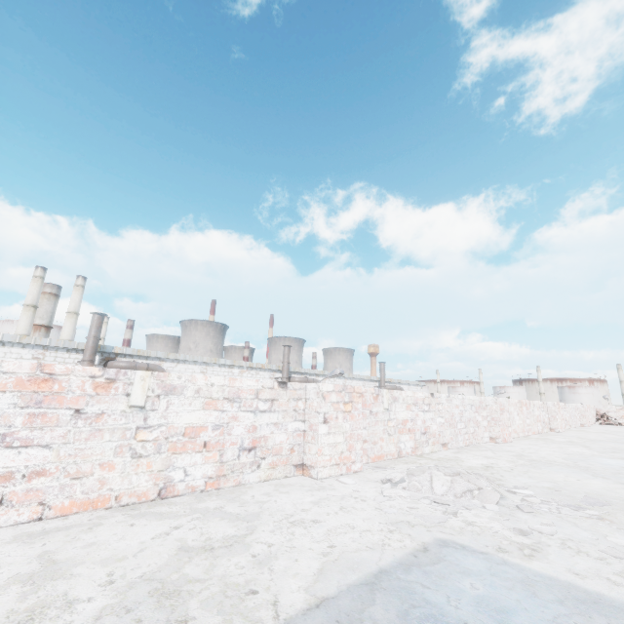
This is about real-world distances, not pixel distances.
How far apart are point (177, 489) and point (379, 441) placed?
227cm

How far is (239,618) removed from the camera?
38.3 inches

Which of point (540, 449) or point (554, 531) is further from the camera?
point (540, 449)

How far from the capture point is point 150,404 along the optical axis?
206cm

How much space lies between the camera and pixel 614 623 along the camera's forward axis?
101 cm

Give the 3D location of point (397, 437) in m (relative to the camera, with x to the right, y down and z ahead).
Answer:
(1.04, 1.53, 3.82)

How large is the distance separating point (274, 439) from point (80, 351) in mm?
19652

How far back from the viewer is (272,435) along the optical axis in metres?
2.64

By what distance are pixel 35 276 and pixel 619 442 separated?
8622 cm

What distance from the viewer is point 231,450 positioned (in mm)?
2377

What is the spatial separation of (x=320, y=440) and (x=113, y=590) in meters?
1.82

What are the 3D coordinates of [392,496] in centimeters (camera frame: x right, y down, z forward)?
(57, 131, 221)

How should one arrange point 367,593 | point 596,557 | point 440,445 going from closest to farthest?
point 367,593 < point 596,557 < point 440,445

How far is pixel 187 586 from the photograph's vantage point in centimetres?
112

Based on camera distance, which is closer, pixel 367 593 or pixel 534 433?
pixel 367 593

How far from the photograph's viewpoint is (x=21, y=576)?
3.75 ft

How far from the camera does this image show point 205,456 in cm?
224

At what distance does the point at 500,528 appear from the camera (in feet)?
5.74

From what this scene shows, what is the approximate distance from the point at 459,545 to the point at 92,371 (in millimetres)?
2219

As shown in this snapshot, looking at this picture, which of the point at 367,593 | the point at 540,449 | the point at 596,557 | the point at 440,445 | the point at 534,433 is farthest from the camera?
the point at 534,433

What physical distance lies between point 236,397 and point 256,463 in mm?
561

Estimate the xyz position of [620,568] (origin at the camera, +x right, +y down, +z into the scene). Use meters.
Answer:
(1.35, 1.12, 1.36)
